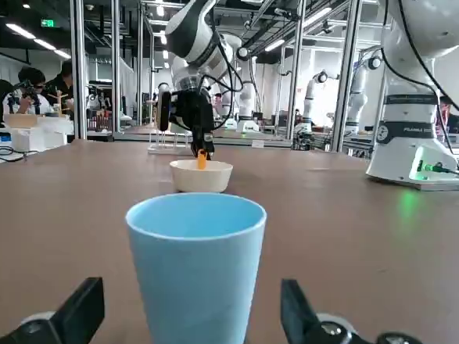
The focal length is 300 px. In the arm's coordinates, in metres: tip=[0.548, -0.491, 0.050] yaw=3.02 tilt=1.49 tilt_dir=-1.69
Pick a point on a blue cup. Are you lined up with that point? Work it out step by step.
Blue cup: pixel (197, 281)
Spot straight below the gripper: (192, 326)
Error right in the image ≈ 0.002 m
Error up in the image ≈ -0.009 m (measured in the arm's xy plane; from this camera angle, the point appears above the landing spot)
Image right, in the arm's axes = (cos(yaw), sin(yaw)) = (cos(3.02), sin(3.02)) = (-0.993, 0.121)
Image up, in the arm's axes = (-sin(yaw), cos(yaw)) = (-0.121, -0.993)
Move = error right × image right + error up × image up = 0.002 × (-0.993, 0.121) + (-0.009) × (-0.121, -0.993) = (-0.001, 0.009) m
Goal = tip + move = (0.548, -0.491) + (-0.001, 0.009) = (0.547, -0.482) m
Length of the move = √((-0.001)² + 0.009²) = 0.009 m
Lined up (within 0.02 m)? 0.009 < 0.02, so yes
